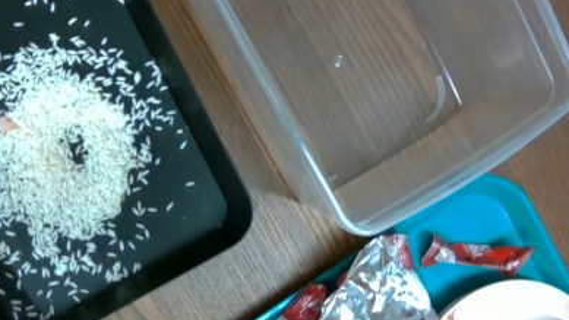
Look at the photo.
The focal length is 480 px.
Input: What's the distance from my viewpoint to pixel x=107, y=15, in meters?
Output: The camera is 0.325 meters from pixel x=107, y=15.
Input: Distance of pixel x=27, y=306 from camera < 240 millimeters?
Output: nope
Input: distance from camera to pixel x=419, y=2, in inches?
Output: Pixel x=419, y=2 sits about 15.4 inches away.
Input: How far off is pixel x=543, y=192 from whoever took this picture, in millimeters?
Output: About 423 millimeters from the camera.
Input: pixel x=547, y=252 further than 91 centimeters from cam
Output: nope
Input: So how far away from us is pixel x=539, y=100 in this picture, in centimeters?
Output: 32.4 centimeters from the camera.
